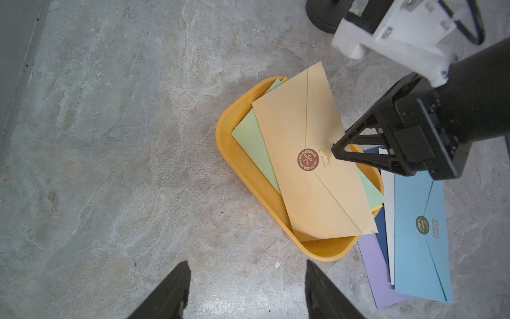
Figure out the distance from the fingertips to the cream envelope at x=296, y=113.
216 mm.
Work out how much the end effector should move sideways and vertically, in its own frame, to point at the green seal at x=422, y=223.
Right by 317 mm, down by 144 mm.
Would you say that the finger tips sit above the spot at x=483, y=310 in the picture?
Yes.
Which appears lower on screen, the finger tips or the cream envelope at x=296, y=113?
The finger tips.
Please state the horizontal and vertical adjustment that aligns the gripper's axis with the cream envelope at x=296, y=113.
Right by 70 mm, up by 34 mm.
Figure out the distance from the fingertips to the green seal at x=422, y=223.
393 mm.
